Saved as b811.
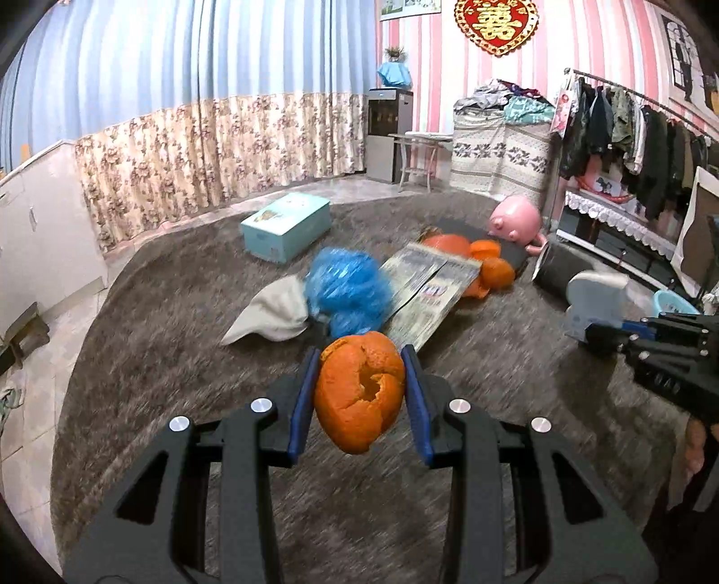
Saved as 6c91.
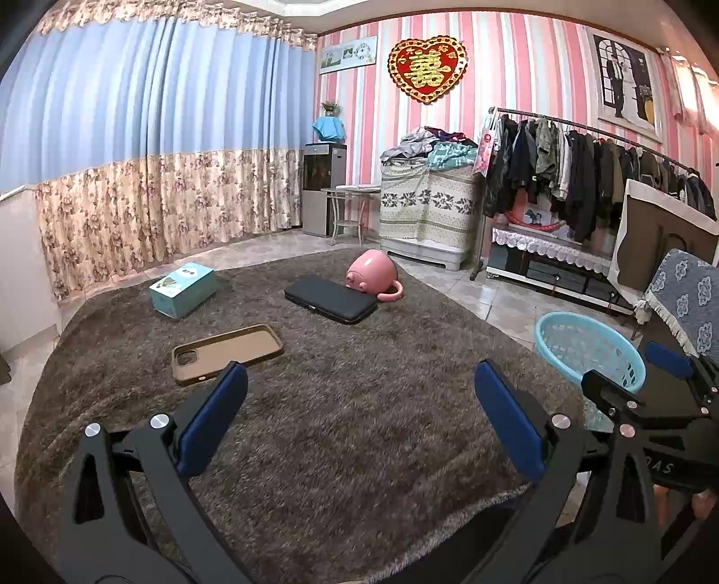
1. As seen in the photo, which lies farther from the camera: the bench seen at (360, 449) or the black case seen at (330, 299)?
The black case.
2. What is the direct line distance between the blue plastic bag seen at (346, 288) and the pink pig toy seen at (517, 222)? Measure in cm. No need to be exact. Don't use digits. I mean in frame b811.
Thirty centimetres.
